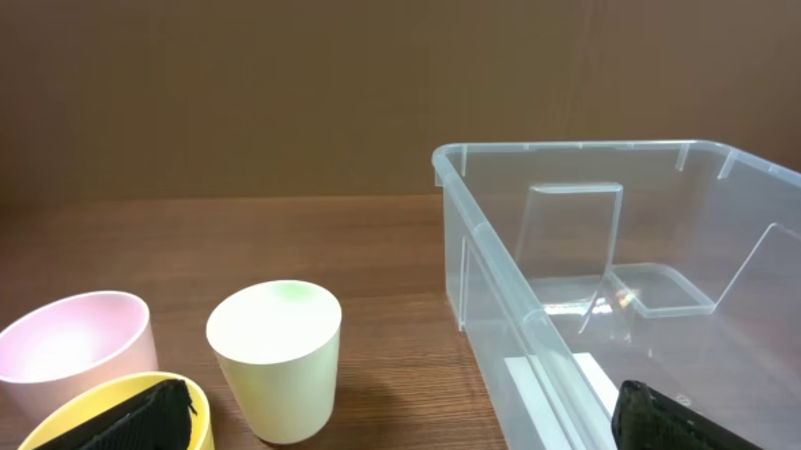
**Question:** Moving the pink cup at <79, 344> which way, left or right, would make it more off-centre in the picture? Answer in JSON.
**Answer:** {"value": "left"}

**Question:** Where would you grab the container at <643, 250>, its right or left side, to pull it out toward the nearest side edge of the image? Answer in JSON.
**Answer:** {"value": "right"}

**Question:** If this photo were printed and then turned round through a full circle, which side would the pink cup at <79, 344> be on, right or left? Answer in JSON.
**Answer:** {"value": "left"}

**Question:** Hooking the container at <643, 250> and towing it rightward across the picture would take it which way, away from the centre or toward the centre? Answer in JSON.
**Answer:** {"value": "away from the centre"}

